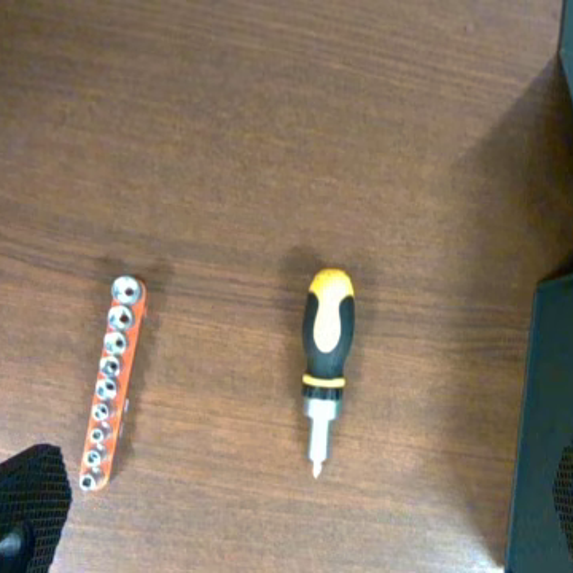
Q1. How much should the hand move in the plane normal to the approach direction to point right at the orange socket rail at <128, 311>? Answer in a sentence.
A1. It's 4 inches left and 3 inches down in the gripper's frame.

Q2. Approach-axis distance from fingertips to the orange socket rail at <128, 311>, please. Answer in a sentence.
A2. Only counting the approach direction, the orange socket rail at <128, 311> is forward of the fingertip plane by 7 inches.

